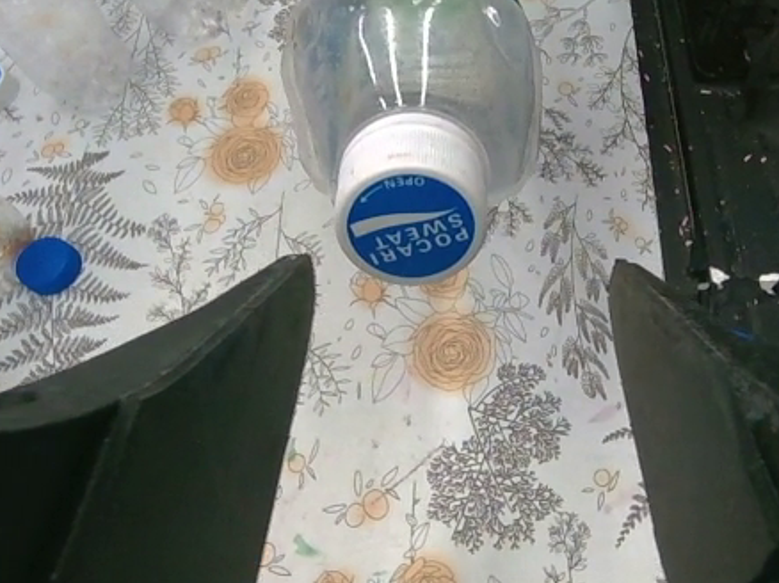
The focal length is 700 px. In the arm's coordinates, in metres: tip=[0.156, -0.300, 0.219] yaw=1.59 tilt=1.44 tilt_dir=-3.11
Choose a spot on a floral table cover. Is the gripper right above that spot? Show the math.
Floral table cover: at (459, 477)
Where the gripper would land: (461, 275)
Offset right in the image ≈ -0.016 m
Offset up in the image ≈ -0.007 m
Image right, in the arm's axes = (cos(yaw), sin(yaw)) = (cos(1.59), sin(1.59)) = (-0.019, 1.000)
Image up, in the arm's axes = (-sin(yaw), cos(yaw)) = (-1.000, -0.019)
Move = offset right × image right + offset up × image up = -0.016 × (-0.019, 1.000) + (-0.007) × (-1.000, -0.019) = (0.007, -0.016) m
Goal = tip + move = (0.156, -0.300) + (0.007, -0.016) = (0.163, -0.316) m
Distance to move = √(0.007² + (-0.016)²) = 0.017 m
Lined up (within 0.02 m)? 0.017 < 0.02, so yes
